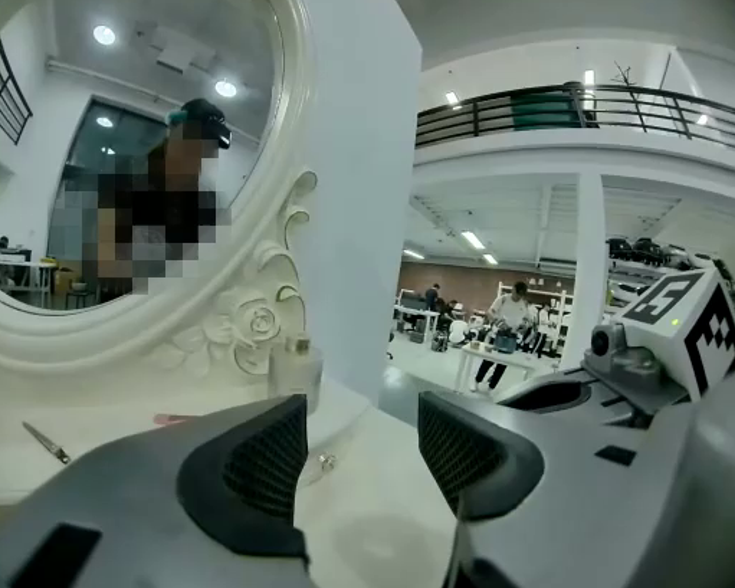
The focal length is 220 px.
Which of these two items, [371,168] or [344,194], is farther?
[371,168]

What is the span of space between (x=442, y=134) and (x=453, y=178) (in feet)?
2.684

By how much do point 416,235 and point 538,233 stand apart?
2.440 metres

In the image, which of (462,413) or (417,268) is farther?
(417,268)

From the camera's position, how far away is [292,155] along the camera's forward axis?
0.257 m

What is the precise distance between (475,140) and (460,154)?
0.241 m

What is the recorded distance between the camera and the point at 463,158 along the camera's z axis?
7.275 feet

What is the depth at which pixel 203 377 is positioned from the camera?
22.0 centimetres

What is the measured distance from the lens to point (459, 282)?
16.970 feet

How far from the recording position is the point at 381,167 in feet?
1.635

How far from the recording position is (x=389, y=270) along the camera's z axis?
59.1 cm

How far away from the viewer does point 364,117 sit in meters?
0.416

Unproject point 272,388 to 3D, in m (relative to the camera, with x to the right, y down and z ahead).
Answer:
(-0.111, 0.113, 0.231)

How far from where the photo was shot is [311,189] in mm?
302

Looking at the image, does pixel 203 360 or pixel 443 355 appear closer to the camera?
pixel 203 360

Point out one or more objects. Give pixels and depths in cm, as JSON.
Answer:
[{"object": "small container", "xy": [297, 367], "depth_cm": 23.1}]

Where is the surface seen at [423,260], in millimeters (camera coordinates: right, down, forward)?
(1463, -859, 5536)

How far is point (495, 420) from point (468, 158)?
2.917 meters
